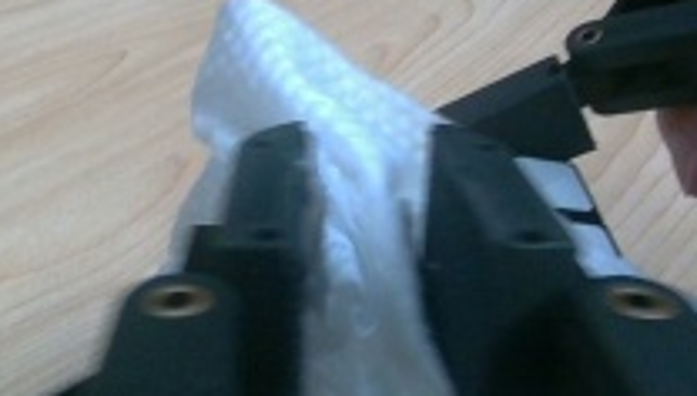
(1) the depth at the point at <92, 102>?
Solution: About 10.6 inches from the camera.
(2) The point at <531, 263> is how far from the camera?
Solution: 2.9 inches.
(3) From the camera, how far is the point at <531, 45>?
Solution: 14.9 inches.
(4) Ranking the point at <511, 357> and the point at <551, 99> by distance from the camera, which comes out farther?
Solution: The point at <551, 99>.
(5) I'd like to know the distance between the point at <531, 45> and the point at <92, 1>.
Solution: Approximately 8.6 inches.
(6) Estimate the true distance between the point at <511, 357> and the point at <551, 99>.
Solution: I'd say 3.6 inches.
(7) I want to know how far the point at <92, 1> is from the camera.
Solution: The camera is 12.4 inches from the point at <92, 1>.
